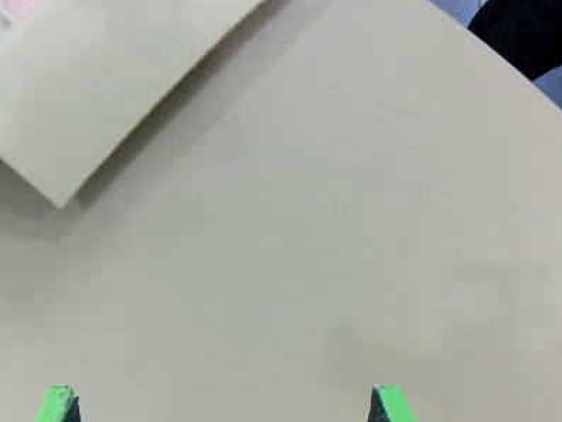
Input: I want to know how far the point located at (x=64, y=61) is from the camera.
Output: 339 mm
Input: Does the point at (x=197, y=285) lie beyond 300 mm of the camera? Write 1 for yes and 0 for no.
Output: 1
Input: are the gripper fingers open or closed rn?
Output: open
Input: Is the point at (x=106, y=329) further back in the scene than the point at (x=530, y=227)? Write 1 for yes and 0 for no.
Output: 0
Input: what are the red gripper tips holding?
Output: Tips are green, not red, and nothing's between them.
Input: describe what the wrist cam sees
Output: A mostly bare pale tabletop with a flat light-coloured panel or sheet at the upper left, two green-and-black gripper tips at the bottom edge, and a bit of blue and black past the table at the upper right.
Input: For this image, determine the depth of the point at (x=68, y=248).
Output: 389 mm
